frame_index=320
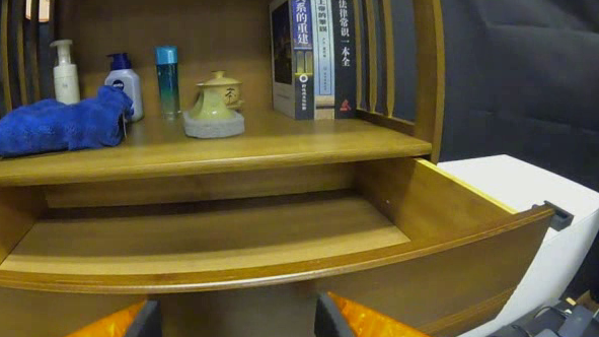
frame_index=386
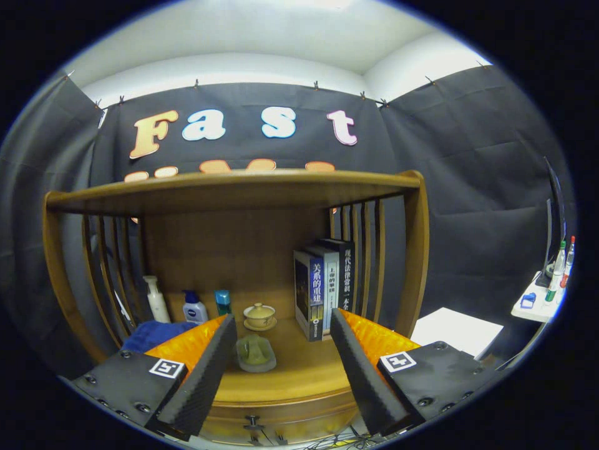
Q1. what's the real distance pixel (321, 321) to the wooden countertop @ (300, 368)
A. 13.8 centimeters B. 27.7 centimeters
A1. A

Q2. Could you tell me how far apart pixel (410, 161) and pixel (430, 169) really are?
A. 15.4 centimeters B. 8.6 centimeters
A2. A

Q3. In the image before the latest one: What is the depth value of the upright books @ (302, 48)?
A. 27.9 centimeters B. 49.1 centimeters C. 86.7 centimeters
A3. B

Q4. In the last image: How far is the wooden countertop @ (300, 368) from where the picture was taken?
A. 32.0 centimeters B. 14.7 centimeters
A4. A

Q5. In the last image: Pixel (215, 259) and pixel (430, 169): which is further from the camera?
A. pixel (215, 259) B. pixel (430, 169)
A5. B

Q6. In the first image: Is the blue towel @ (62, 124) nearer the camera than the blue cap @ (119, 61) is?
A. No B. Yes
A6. B

